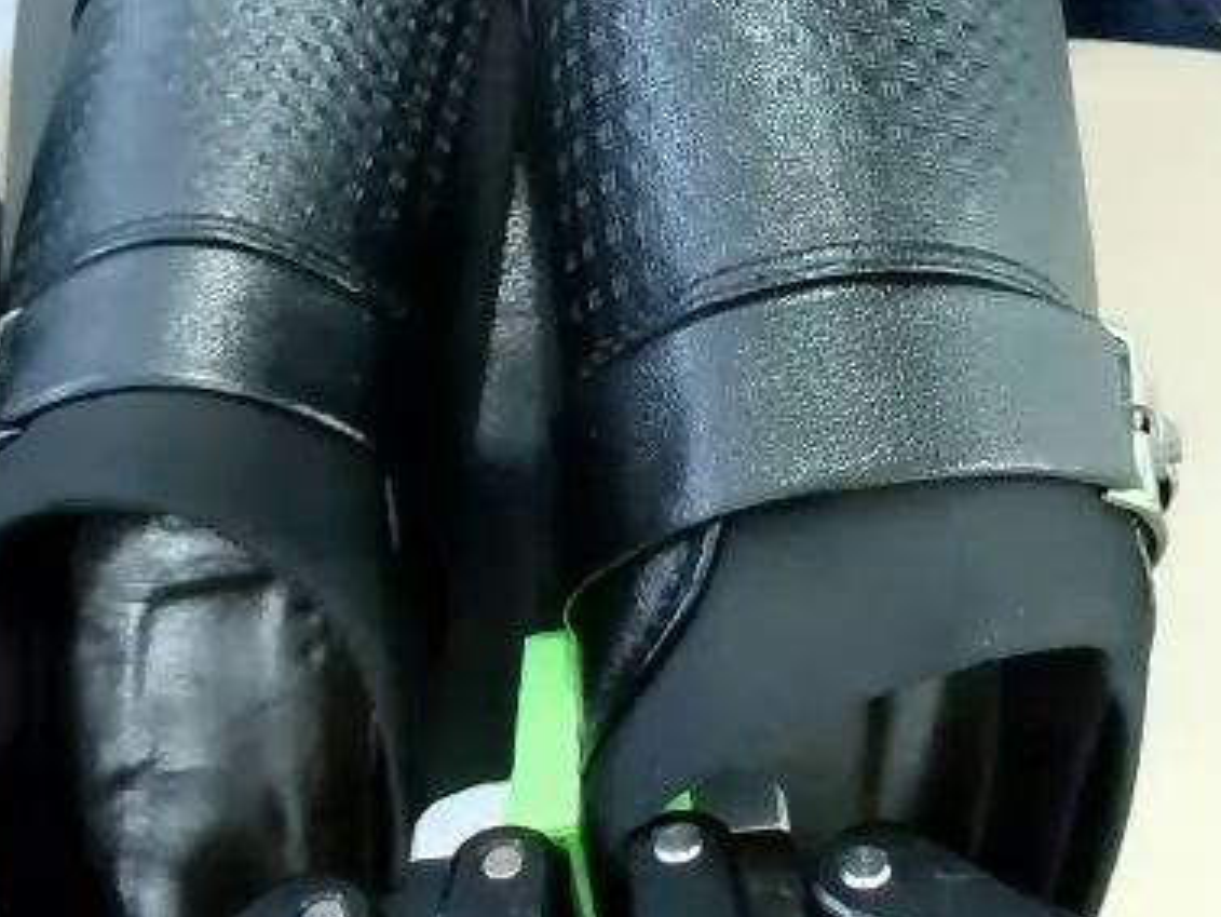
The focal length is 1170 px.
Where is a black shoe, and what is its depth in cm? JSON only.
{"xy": [205, 439], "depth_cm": 13.1}
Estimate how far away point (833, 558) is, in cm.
10.5
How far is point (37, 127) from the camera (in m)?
0.212
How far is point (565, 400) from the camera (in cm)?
13.2
